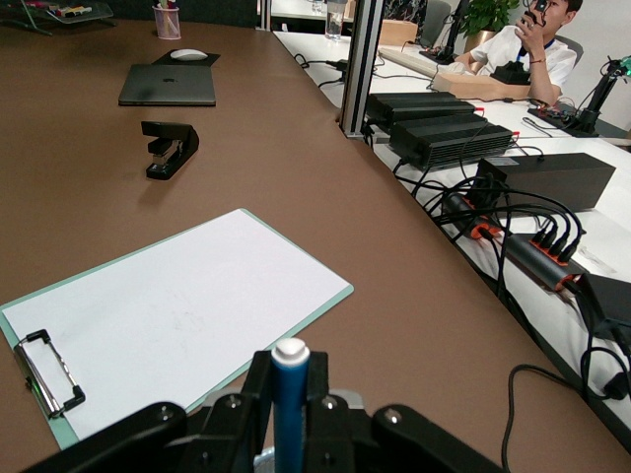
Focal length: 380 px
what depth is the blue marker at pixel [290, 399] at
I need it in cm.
14.9 cm
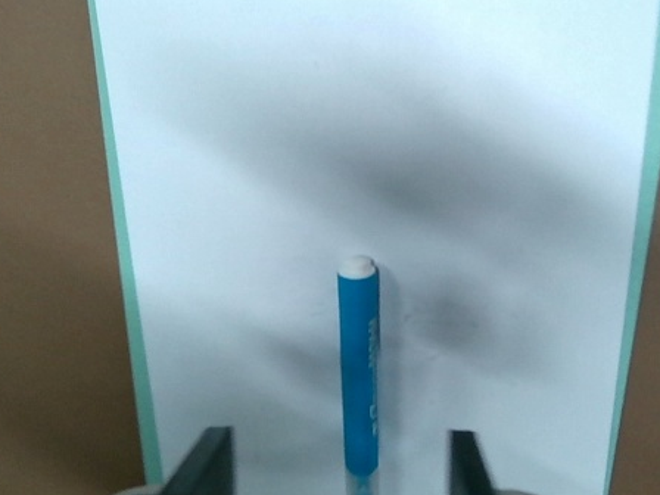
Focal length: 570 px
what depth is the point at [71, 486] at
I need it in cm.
30.6 cm
